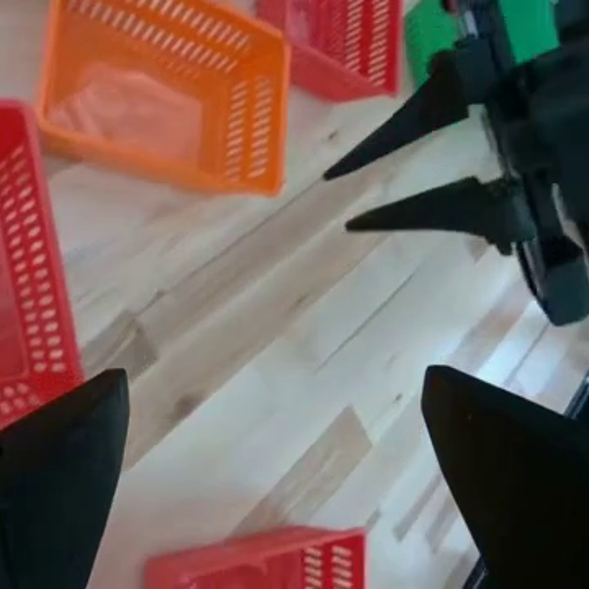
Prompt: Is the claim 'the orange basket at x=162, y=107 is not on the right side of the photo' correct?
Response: Yes

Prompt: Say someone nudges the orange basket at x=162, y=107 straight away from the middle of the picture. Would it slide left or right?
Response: Left

